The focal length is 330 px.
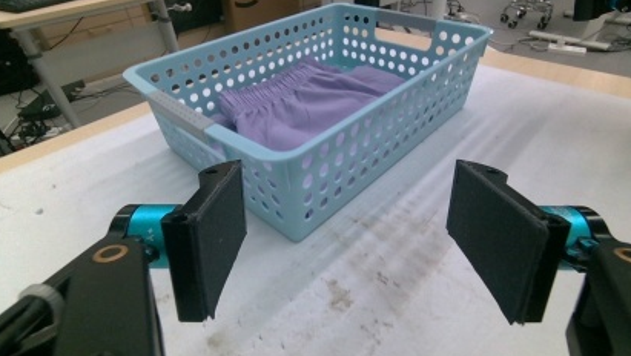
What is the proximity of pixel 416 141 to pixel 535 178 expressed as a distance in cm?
10.3

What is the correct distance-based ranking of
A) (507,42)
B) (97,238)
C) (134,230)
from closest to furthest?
(134,230), (97,238), (507,42)

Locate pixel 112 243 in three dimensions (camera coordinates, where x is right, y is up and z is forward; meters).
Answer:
(-0.043, -0.014, 0.071)

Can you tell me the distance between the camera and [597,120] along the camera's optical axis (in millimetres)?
347

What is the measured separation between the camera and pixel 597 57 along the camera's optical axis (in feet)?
6.918

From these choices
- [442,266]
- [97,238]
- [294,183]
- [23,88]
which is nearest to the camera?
[294,183]

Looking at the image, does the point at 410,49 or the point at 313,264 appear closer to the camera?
the point at 313,264

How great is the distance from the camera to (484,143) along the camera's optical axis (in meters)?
0.324

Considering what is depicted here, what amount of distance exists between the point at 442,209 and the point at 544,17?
10.413 feet

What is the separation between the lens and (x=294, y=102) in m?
0.348

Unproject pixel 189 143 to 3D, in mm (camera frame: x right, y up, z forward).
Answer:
(-105, 29, 280)

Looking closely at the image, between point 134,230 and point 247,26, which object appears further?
point 247,26

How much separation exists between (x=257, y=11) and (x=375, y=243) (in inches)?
98.11

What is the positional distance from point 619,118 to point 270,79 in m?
0.376

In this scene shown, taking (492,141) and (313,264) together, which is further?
(492,141)

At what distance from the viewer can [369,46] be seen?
42.8 centimetres

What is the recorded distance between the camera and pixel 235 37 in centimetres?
35.1

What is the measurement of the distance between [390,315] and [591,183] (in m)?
0.215

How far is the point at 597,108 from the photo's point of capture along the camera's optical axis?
36.5cm

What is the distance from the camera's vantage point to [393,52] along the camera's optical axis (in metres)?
0.426

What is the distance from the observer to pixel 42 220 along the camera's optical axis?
0.888ft

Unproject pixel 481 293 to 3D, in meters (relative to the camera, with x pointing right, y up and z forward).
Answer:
(0.102, -0.071, 0.202)

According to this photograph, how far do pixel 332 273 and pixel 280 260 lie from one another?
1.48 inches
